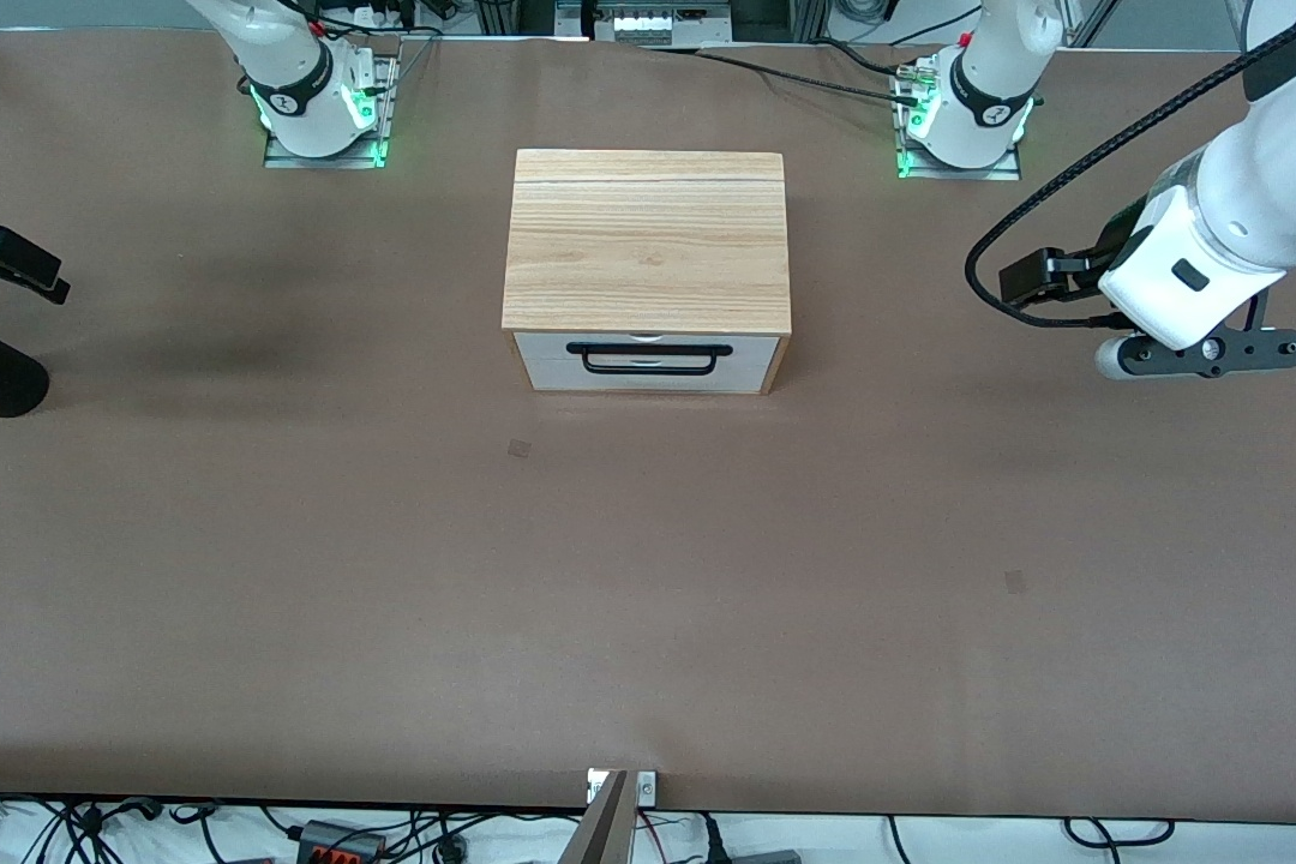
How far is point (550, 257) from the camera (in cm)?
96.4
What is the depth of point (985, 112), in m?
1.156
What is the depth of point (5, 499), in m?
1.089
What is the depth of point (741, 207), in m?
0.986
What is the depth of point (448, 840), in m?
0.941
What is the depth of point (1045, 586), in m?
1.046
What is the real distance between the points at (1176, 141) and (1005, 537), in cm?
76.1
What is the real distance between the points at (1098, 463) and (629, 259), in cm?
72.2
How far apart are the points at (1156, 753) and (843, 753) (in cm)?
39.2
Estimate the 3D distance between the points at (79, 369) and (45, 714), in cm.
48.5
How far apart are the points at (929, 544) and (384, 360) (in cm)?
81.7
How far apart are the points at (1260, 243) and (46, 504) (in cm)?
134.9
